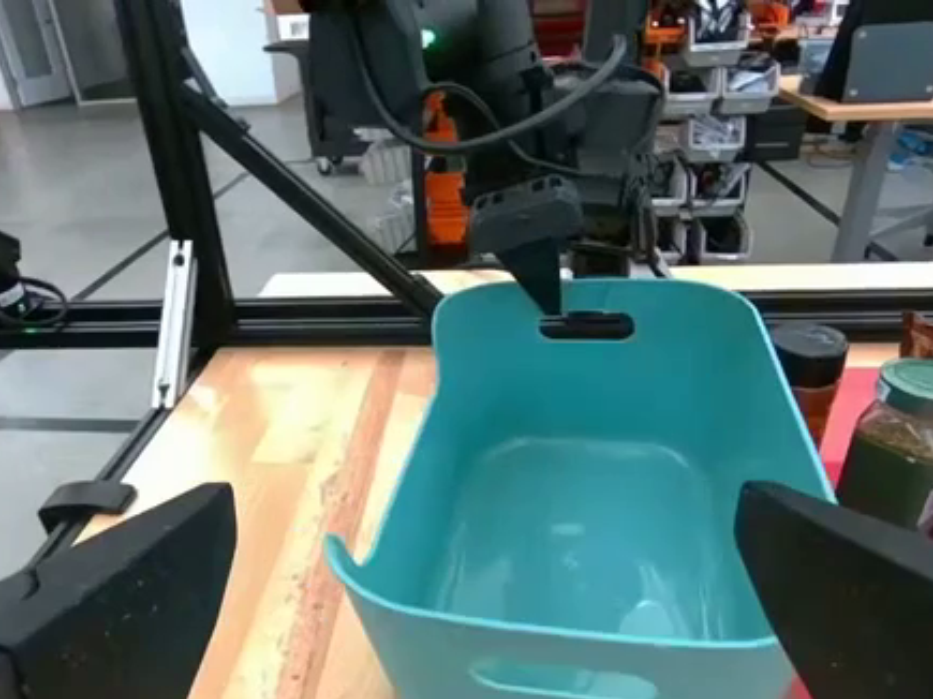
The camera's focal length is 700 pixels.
How far is the fingertip position from the green lid at (931, 389)?
About 33.5 centimetres.
